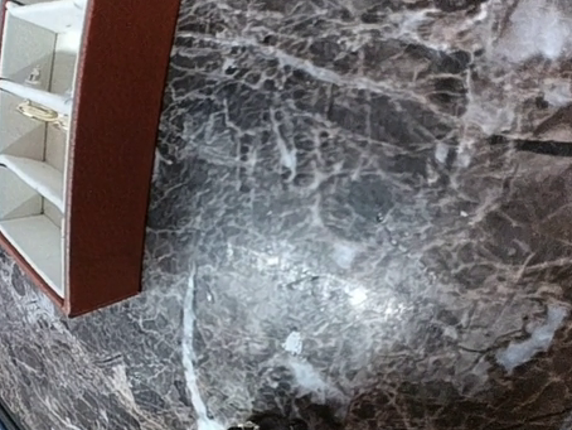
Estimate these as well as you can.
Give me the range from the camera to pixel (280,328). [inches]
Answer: 4
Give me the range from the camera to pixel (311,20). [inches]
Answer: 3
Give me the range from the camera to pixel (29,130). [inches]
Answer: 5
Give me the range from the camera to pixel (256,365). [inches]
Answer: 4
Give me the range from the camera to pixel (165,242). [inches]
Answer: 4
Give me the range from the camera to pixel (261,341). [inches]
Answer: 4
